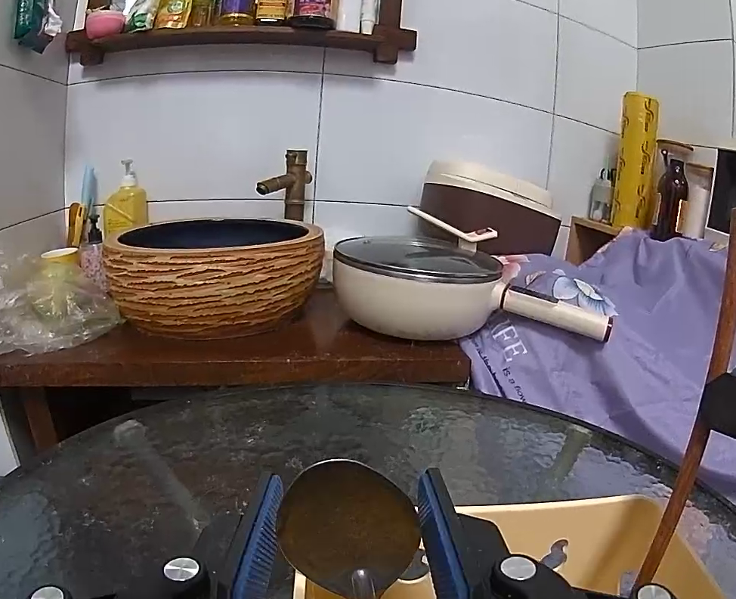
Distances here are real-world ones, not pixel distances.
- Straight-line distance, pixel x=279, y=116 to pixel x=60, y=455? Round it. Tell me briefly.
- approx 83cm
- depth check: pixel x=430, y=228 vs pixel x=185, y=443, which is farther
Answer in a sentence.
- Pixel x=430, y=228 sits farther back.
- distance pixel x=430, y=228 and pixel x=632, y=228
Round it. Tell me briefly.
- Looks like 49cm.
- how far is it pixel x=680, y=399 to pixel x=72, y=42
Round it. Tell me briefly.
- Around 136cm.
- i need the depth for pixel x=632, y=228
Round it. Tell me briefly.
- About 95cm.
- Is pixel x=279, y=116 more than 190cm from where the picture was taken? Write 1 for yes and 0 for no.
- 0
